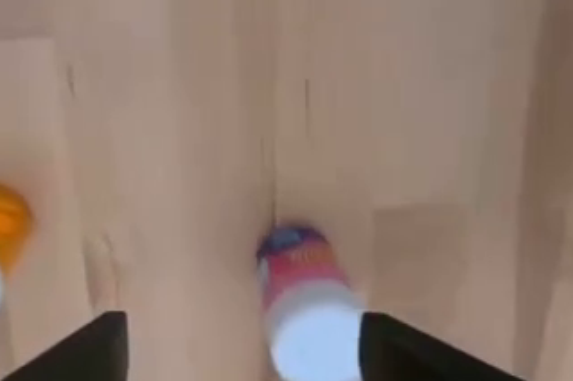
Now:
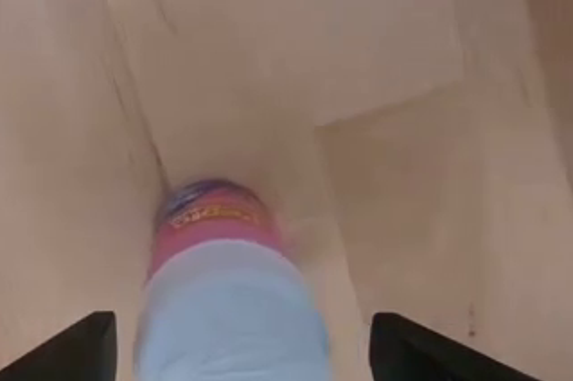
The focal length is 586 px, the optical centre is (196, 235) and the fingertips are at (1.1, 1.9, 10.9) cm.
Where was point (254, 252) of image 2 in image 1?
[337, 292]
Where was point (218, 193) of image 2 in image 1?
[311, 237]
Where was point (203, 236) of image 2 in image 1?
[316, 273]
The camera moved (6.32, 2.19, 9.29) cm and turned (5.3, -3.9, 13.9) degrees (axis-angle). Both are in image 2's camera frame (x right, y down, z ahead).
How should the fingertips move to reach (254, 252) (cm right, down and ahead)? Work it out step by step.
Same point in image 1: (337, 292)
Lens distortion: small
With the camera's turn undone = (337, 292) rotated by (-5.3, 3.9, -13.9) degrees = (398, 307)
Disparity in x = 398 - 254 = 144 px
Pixels from centre = 398 - 196 = 202 px
Depth = (focal length × move right - pixels from centre × move ahead) / disparity = (586 × 6.32 - 202 × 9.29) / 144 = (3703.52 - 1876.58) / 144 = 1826.94 / 144 = 12.7 cm
Right of the camera = (x - centre x) × depth / focal length = (254 - 196) × 12.7 / 586 = 1.3 cm
Down from the camera = (y - centre y) × depth / focal length = (252 - 235) × 12.7 / 586 = 0.4 cm
Offset = (right, down, depth) - fingertips = (1.3, 0.4, 12.7) - (1.1, 1.9, 10.9) = (0.2, -1.5, 1.8) cm
Would the fingertips close on that exact spot? no
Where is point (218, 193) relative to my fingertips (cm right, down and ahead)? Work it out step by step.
Same point in image 1: (311, 237)
Lens distortion: small
With the camera's turn undone = (311, 237) rotated by (-5.3, 3.9, -13.9) degrees = (357, 258)
Disparity in x = 357 - 218 = 139 px
Pixels from centre = 357 - 196 = 161 px
Depth = (focal length × move right - pixels from centre × move ahead) / disparity = (586 × 6.32 - 161 × 9.29) / 139 = (3703.52 - 1495.69) / 139 = 2207.83 / 139 = 15.9 cm
Right of the camera = (x - centre x) × depth / focal length = (218 - 196) × 15.9 / 586 = 0.6 cm
Down from the camera = (y - centre y) × depth / focal length = (193 - 235) × 15.9 / 586 = -1.1 cm
Offset = (right, down, depth) - fingertips = (0.6, -1.1, 15.9) - (1.1, 1.9, 10.9) = (-0.5, -3.0, 5.0) cm
Would the fingertips close on that exact spot? no
